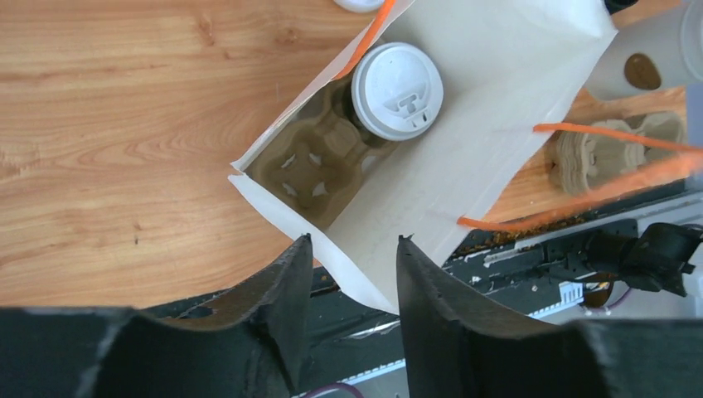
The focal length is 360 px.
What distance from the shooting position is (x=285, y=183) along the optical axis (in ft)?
1.352

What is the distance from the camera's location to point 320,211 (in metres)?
0.420

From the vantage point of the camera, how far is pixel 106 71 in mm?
358

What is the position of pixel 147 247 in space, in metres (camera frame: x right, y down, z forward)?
(-0.226, 0.048, 0.381)

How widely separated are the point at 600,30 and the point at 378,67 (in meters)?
0.168

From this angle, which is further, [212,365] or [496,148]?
[496,148]

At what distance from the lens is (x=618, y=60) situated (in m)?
0.499

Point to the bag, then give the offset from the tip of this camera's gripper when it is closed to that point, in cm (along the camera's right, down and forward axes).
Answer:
(464, 124), offset (8.8, -8.1, 14.2)

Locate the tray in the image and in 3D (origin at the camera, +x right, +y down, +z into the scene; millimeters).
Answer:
(307, 166), at (-59, -42, 415)

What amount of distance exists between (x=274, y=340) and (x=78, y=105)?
15.68 inches

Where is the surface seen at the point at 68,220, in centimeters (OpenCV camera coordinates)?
(-29.2, 1.8, 35.7)

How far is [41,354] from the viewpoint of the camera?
3.1cm

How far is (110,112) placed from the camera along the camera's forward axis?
1.188 feet

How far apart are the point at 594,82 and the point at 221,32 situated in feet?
1.752

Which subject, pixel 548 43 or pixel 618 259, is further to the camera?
pixel 618 259

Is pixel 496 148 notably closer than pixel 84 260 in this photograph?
Yes

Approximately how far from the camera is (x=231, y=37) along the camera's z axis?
39.3 centimetres

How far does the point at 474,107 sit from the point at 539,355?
0.923ft

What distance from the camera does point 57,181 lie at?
13.85 inches
